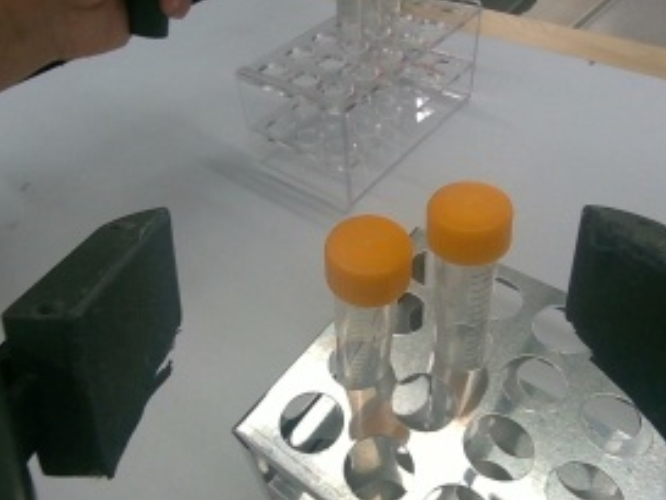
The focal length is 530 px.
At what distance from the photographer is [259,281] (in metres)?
0.289

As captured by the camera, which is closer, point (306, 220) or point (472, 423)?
point (472, 423)

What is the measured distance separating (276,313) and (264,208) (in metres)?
0.083

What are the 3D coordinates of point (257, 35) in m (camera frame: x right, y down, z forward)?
(-0.073, -0.208, 0.511)

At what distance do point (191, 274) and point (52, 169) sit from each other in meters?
0.162

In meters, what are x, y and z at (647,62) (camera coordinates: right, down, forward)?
(0.278, -0.166, 0.462)

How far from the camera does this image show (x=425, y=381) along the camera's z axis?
0.522ft

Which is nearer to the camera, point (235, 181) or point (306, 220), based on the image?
point (306, 220)

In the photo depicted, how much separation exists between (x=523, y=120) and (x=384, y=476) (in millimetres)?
307

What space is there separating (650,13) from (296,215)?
2.338m

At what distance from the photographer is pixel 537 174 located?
0.335 metres

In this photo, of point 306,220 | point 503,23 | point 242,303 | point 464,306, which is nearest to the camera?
point 464,306

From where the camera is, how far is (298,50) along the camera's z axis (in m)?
0.330

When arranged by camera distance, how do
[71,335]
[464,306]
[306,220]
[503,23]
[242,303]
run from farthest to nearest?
1. [503,23]
2. [306,220]
3. [242,303]
4. [464,306]
5. [71,335]

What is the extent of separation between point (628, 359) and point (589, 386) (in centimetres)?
7.3

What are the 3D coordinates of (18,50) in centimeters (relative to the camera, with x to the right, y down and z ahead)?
(-15.4, -9.8, 25.7)

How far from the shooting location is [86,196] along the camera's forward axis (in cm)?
35.2

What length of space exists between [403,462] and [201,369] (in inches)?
5.42

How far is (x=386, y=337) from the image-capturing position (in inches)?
5.65

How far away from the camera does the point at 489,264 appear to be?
0.131 m

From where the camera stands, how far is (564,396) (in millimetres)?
152

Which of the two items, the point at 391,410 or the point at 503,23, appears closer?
the point at 391,410

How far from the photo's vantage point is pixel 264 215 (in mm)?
326
